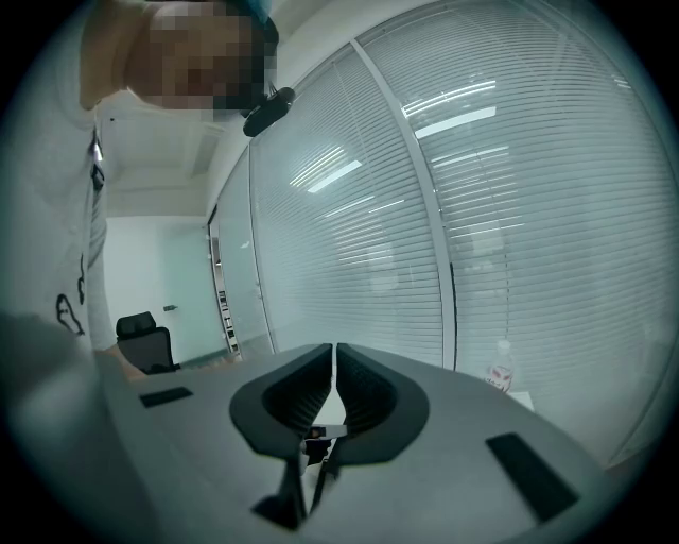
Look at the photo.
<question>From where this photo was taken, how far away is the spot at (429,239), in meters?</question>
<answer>About 0.437 m</answer>
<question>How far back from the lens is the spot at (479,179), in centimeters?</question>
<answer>About 32.0 cm</answer>
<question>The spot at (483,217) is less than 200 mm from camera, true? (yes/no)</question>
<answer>No</answer>
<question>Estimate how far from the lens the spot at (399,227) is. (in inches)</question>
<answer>About 19.2 in</answer>
